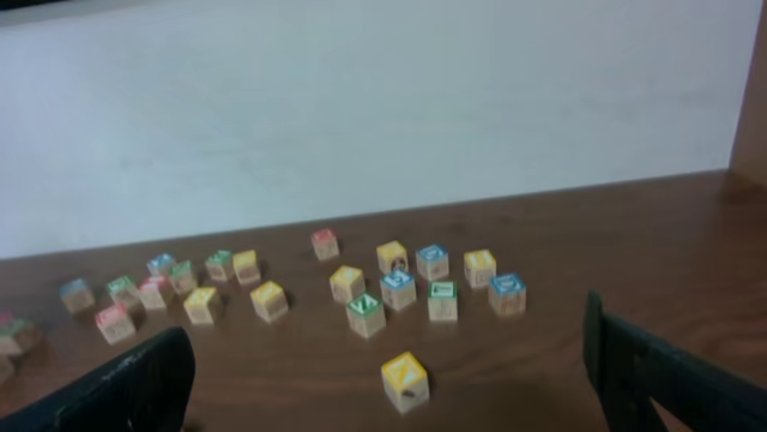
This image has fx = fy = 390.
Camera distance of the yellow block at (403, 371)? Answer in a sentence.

The camera sees the yellow block at (403, 371) at a depth of 33.8 cm.

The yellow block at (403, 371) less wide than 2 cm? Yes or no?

no

